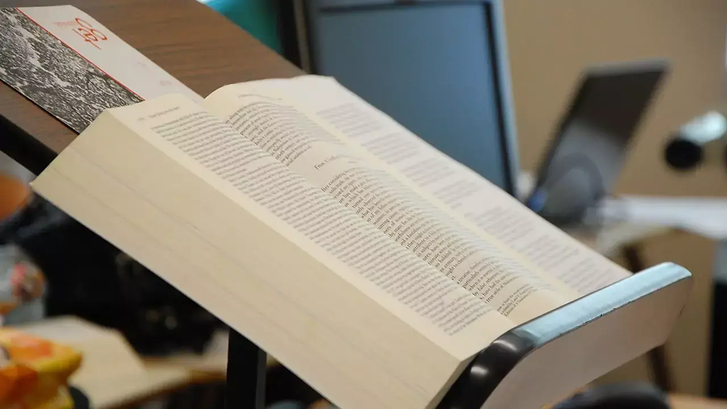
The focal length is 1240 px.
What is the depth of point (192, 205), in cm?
64.3
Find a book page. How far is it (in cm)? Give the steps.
Location: (313, 216)
Edges: (115, 111), (501, 326)
Apparent size = √((501 - 115)² + (326 - 111)²) = 442 px
Real size ≈ 23.3 cm
Distance from the camera = focal length × real size / apparent size = 1240 × 23.3 / 442 = 65.4 cm
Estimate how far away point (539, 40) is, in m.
1.78
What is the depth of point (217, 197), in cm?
64.3
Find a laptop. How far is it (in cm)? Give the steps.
Location: (594, 139)
Edges: (547, 219), (639, 62)
Apparent size = √((639 - 547)² + (219 - 62)²) = 182 px
Real size ≈ 18.0 cm
Distance from the camera = focal length × real size / apparent size = 1240 × 18.0 / 182 = 122.6 cm
